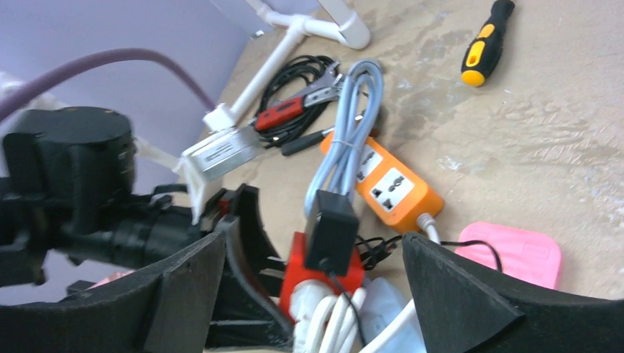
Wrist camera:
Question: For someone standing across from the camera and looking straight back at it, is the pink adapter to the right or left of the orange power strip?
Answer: left

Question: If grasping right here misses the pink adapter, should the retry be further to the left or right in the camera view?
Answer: right

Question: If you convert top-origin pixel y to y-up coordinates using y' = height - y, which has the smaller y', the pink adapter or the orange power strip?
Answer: the pink adapter

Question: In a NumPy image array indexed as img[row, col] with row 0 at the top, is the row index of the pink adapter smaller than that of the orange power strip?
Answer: no

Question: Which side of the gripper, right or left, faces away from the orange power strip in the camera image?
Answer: left

